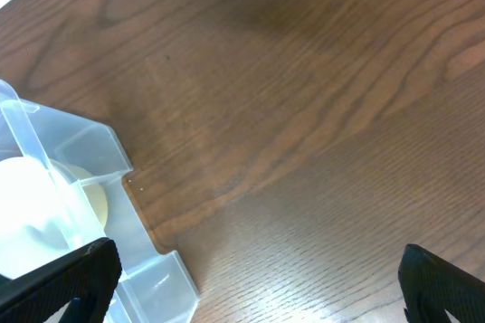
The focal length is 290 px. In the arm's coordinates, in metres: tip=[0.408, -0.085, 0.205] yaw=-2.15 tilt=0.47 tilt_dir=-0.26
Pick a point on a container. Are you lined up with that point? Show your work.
Container: at (17, 128)
Spot straight below the gripper: (288, 194)
Error right in the picture ~ -0.187 m
Error up in the picture ~ 0.057 m
Picture right, in the arm's axes = (cos(yaw), sin(yaw)) = (cos(-2.15), sin(-2.15)) = (-0.547, -0.837)
Picture up, in the arm's axes = (-sin(yaw), cos(yaw)) = (0.837, -0.547)
Move = error right * picture right + error up * picture up = -0.187 * (-0.547, -0.837) + 0.057 * (0.837, -0.547) = (0.150, 0.125) m
New position = tip + move = (0.408, -0.085) + (0.150, 0.125) = (0.558, 0.040) m
Length of the move = sqrt(0.150**2 + 0.125**2) = 0.195 m
Lined up (within 0.02 m)? 0.195 >= 0.02, so no
